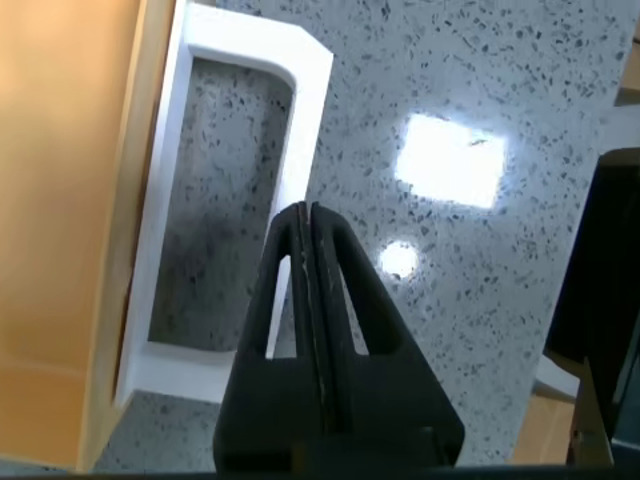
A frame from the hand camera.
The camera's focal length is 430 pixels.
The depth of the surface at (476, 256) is 8.1 in.
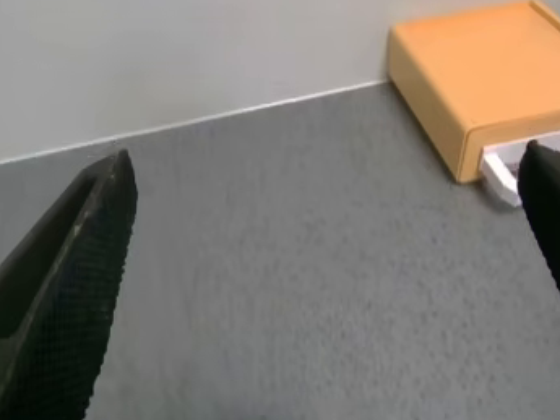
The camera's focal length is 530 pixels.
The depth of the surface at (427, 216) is 20.6 in.
